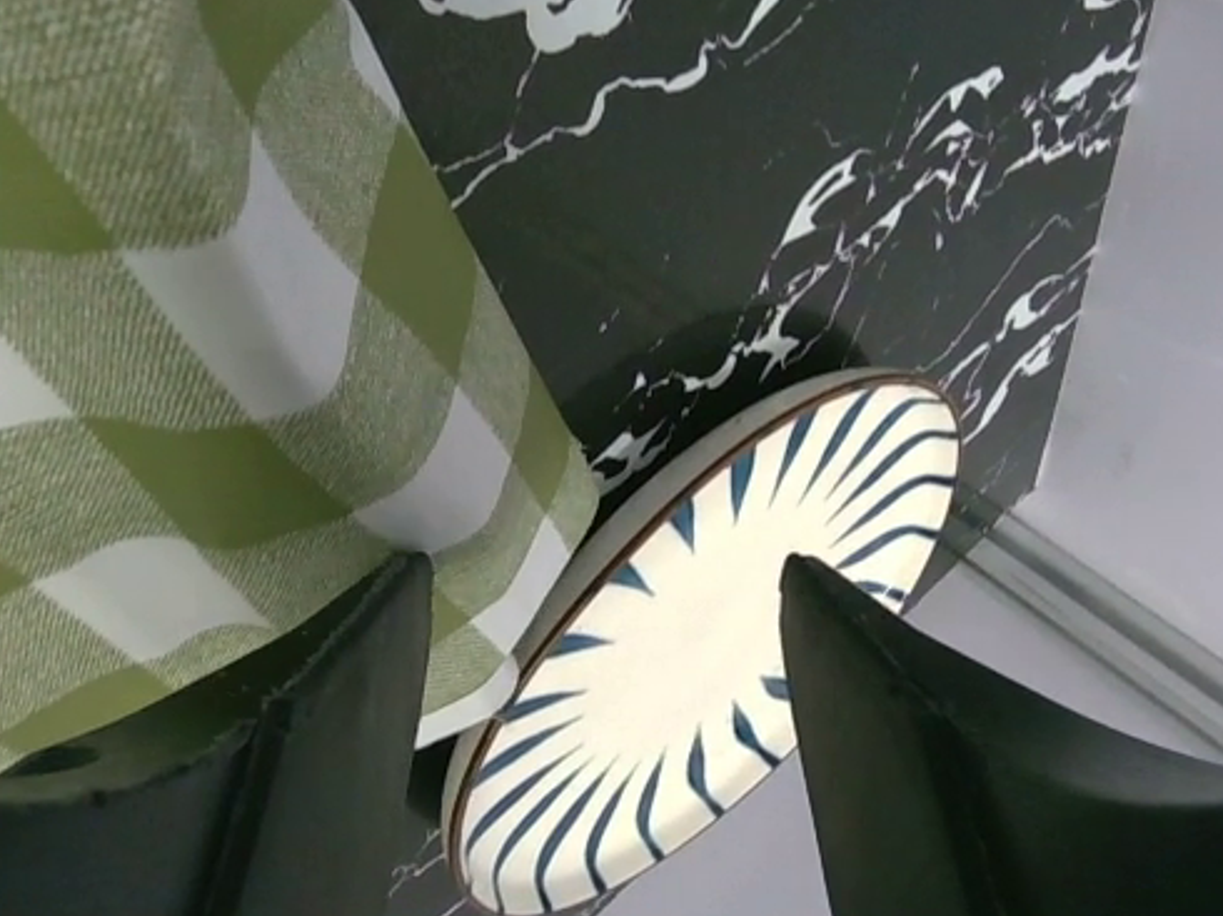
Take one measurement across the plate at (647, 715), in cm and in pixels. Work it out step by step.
Physical size ≈ 19.2 cm
Opposite edges: (492, 909), (892, 373)
Apparent size = sqrt((892 - 492)^2 + (909 - 373)^2) = 669 px
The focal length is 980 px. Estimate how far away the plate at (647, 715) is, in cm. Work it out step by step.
Distance = focal length * physical size / apparent size = 980 * 19.2 / 669 = 28.1 cm
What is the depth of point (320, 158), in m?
0.104
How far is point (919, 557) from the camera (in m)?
0.355
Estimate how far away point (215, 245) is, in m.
0.092
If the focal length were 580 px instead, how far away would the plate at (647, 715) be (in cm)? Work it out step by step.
Distance = focal length * physical size / apparent size = 580 * 19.2 / 669 = 16.6 cm
